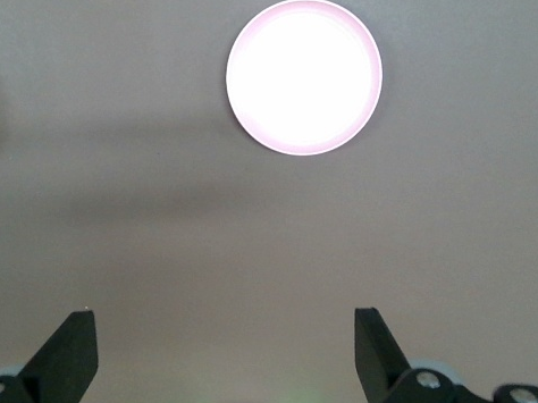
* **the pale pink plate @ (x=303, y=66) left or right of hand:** right
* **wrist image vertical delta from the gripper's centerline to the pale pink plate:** up: 127 millimetres
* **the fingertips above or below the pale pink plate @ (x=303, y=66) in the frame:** below
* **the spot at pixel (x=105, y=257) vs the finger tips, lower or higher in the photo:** higher
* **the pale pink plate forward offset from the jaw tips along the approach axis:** 416 millimetres
